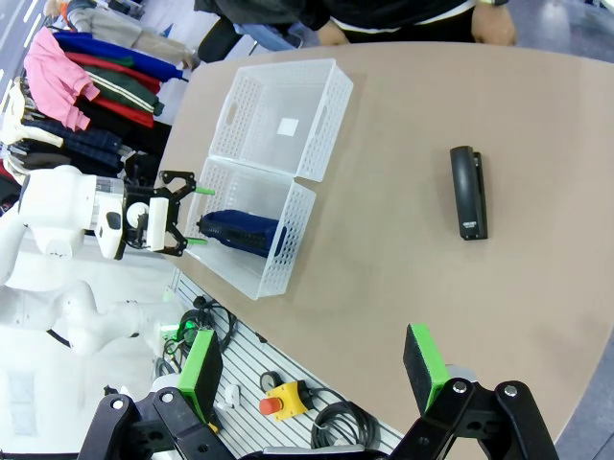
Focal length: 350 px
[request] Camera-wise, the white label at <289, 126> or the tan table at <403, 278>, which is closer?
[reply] The tan table is closer.
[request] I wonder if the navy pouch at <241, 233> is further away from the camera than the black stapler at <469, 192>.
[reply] Yes.
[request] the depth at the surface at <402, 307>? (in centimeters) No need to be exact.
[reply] About 48 cm from the camera.
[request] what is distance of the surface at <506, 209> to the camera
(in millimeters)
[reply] The depth is 400 mm.
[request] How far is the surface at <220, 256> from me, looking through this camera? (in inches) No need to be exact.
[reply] Maybe 29 in.
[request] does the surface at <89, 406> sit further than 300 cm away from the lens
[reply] No.
